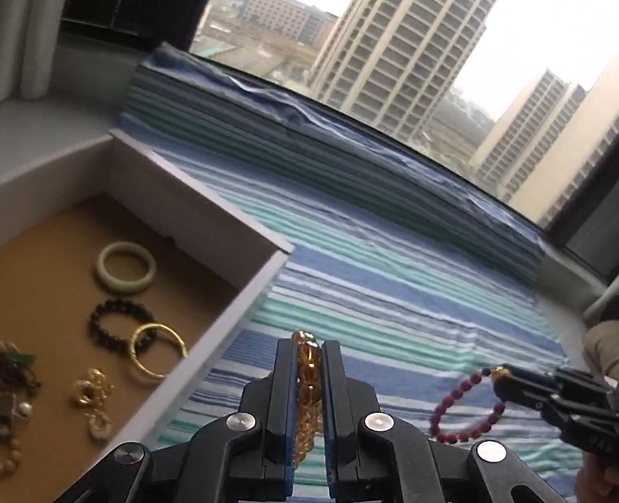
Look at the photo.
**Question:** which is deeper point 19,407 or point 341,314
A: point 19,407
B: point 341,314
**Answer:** B: point 341,314

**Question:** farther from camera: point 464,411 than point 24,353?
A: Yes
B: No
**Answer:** A: Yes

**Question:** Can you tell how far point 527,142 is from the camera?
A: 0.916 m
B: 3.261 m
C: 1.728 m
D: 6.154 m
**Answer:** A: 0.916 m

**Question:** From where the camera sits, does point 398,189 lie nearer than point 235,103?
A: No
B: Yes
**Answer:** A: No

